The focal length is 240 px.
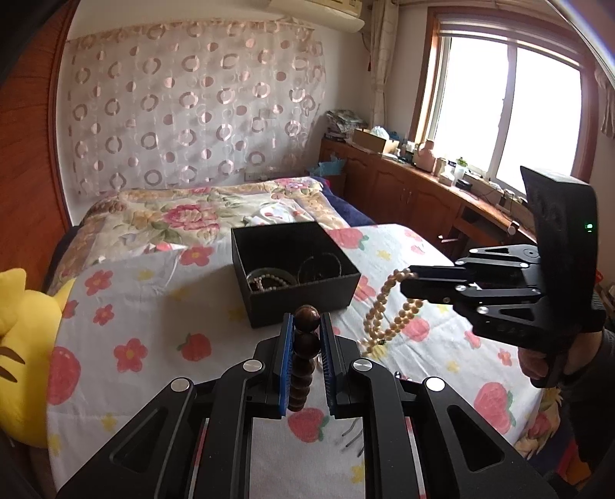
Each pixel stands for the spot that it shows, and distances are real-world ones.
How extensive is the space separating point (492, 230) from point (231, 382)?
150.5 cm

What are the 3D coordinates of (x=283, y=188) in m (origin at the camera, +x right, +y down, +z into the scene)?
(-0.139, -0.427, 1.335)

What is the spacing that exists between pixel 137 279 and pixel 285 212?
89.1cm

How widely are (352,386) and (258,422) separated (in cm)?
14.8

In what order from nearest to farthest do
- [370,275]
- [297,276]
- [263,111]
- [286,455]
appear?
[286,455]
[297,276]
[370,275]
[263,111]

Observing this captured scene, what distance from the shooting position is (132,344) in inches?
7.74

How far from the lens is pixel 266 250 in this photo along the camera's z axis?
33.5 cm

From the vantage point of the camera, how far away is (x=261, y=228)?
320 mm

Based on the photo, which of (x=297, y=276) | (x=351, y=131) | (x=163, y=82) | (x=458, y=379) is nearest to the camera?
(x=458, y=379)

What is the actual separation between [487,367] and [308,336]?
0.29m

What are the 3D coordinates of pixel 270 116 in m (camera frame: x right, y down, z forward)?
(-0.317, -1.256, 1.765)

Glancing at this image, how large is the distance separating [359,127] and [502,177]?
4.463 ft

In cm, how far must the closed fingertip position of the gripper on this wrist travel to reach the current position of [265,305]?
11.1

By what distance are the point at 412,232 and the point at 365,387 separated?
51.1cm

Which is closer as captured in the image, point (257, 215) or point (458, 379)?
point (458, 379)

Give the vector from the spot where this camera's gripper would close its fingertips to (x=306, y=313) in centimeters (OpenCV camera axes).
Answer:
(0.0, -0.8, -1.2)

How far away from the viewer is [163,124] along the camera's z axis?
1376 millimetres

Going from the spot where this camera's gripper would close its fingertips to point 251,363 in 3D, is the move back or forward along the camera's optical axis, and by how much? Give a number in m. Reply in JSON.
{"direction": "back", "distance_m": 0.052}

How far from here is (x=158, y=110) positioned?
128.4 centimetres

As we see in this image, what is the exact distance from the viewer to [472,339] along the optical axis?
269 mm

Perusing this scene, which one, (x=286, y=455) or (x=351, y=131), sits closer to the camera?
(x=286, y=455)

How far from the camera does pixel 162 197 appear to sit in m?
1.07

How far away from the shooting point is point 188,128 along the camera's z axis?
1.50 metres

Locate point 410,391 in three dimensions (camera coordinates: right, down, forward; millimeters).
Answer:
(38, 48, 71)

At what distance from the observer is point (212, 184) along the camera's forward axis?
1.91 metres

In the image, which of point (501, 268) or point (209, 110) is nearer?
point (501, 268)

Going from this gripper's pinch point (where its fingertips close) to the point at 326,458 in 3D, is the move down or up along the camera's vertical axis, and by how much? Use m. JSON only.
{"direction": "down", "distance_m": 0.131}
